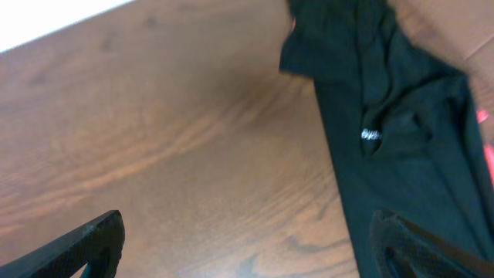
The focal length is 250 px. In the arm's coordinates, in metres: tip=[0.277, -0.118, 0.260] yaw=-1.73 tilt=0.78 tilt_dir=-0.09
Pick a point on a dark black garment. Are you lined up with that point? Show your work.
Dark black garment: at (397, 106)
Going straight down, the gripper lands at: (258, 230)
Offset right in the picture ≈ 0.203 m
Offset up in the picture ≈ 0.168 m
Picture right, in the arm's axes = (cos(yaw), sin(yaw)) = (cos(-1.73), sin(-1.73)) = (-0.159, -0.987)
Picture up, in the arm's axes = (-sin(yaw), cos(yaw)) = (0.987, -0.159)
Move = offset right × picture right + offset up × picture up = 0.203 × (-0.159, -0.987) + 0.168 × (0.987, -0.159) = (0.134, -0.227) m
New position = tip + move = (0.277, -0.118) + (0.134, -0.227) = (0.411, -0.345) m
Length of the move = √(0.134² + (-0.227)²) = 0.264 m
Lined up (within 0.02 m)? 0.264 ≥ 0.02, so no
